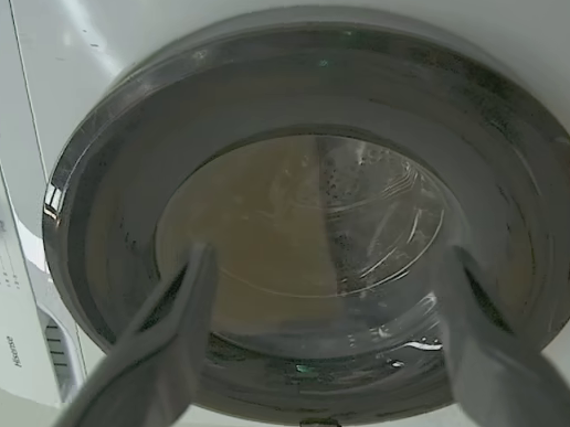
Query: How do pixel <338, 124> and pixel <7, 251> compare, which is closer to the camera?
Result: pixel <338, 124>
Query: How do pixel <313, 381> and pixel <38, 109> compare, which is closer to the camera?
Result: pixel <38, 109>
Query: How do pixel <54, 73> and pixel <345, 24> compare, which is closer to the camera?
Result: pixel <345, 24>
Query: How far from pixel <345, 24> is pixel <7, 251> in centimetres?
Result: 41 cm
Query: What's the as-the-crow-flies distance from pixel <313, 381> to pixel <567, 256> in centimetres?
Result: 32 cm
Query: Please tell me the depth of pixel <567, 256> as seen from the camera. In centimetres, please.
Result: 45 cm
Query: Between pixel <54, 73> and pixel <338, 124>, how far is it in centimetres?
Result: 22 cm
